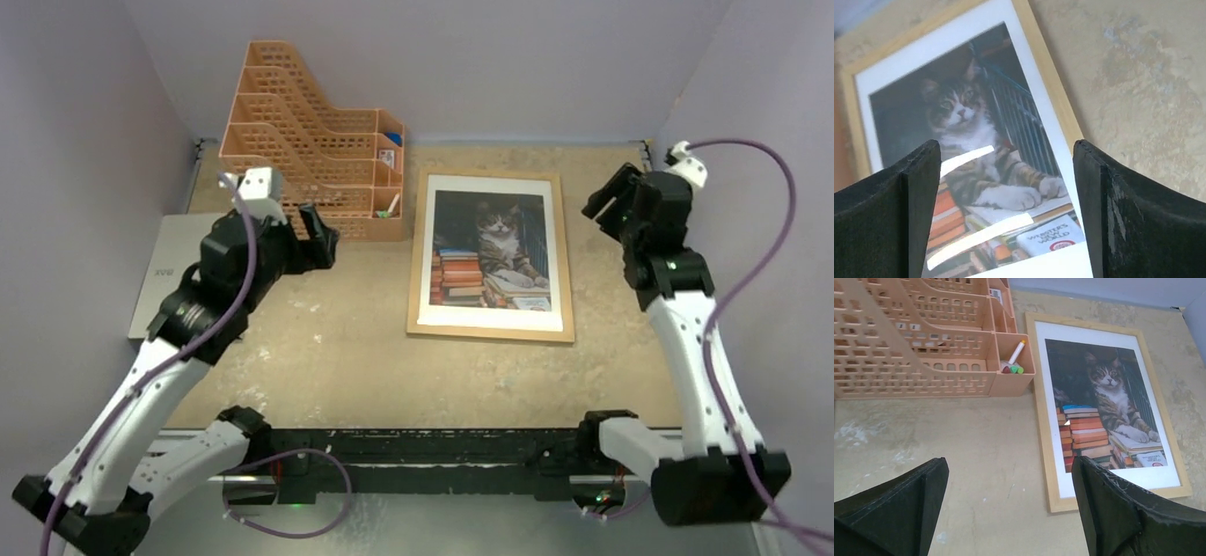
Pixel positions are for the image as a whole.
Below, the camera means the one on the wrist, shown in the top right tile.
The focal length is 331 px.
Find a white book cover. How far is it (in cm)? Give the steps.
Position in the image: (1052, 233)
Edges: (1045, 223), (1054, 250)
Size in pixels = √((1054 − 1045)² + (250 − 223)²) = 28 px
Physical size ≈ 3.2 cm
Distance from the camera = focal length × physical size / size in pixels = 331 × 3.2 / 28 = 37.8 cm
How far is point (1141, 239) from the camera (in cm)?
7.3
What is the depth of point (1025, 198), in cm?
41.3
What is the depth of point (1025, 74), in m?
0.442
